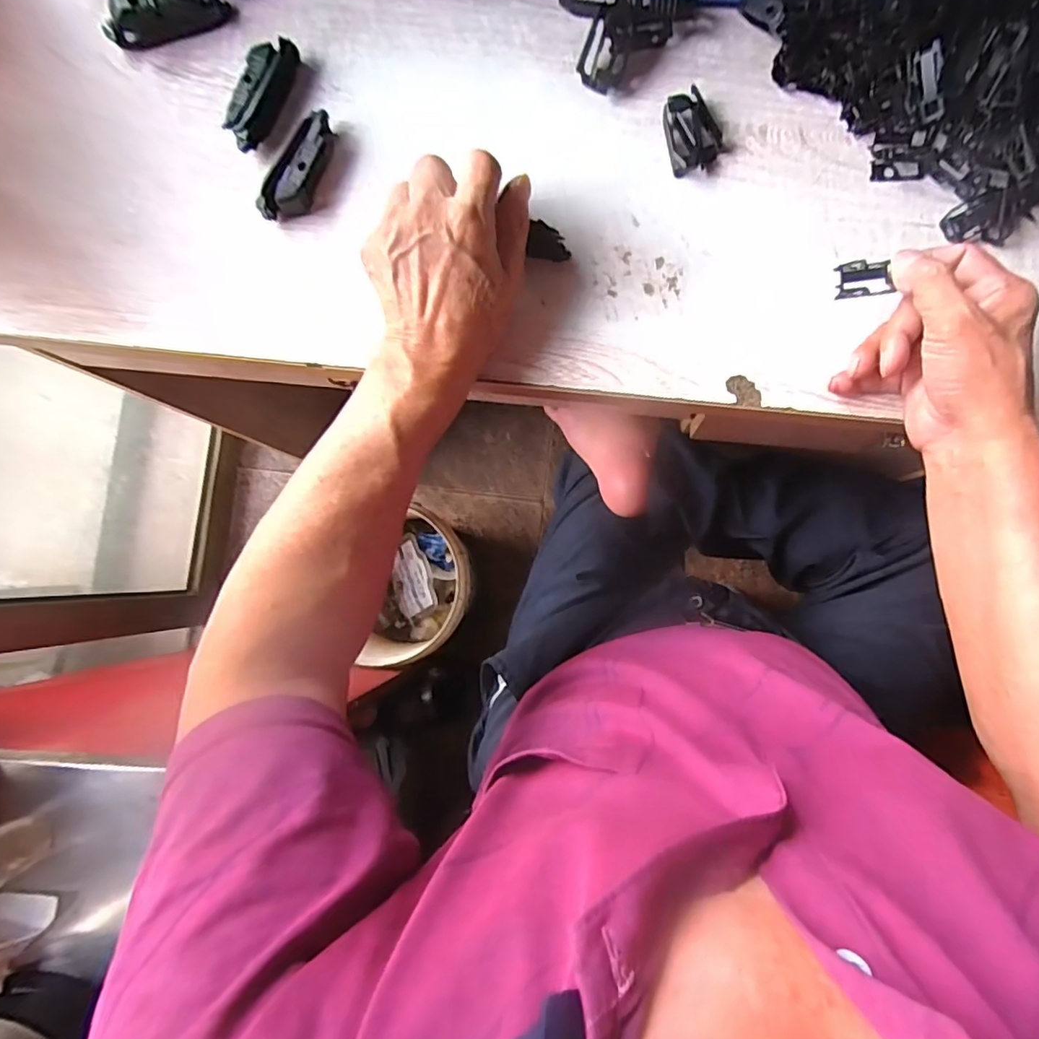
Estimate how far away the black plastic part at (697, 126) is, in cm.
39.1
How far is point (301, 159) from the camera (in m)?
0.37
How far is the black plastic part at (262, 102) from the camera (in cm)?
38.0
